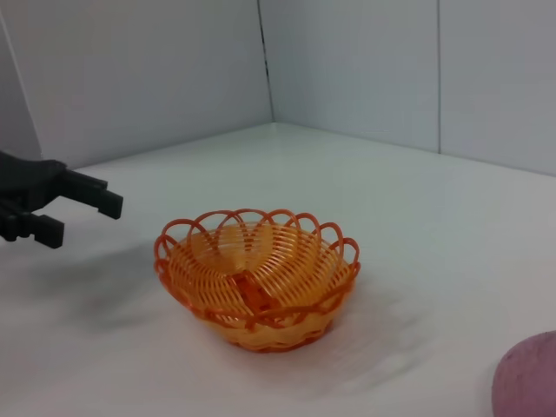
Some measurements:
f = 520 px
What's the z-distance of the basket at 257,287 from the camera?
14.9 in
How far from the camera would you say the surface at 203,309 is?
11.4 in
quick check: the surface at 229,315 or the surface at 477,306 closer to cam?
the surface at 229,315
The surface at 162,113 or the surface at 326,307, which one's closer?
the surface at 326,307
What's the depth of the surface at 297,331 in this frame?
11.6 in
depth from camera for the surface at 295,102
35.3 in
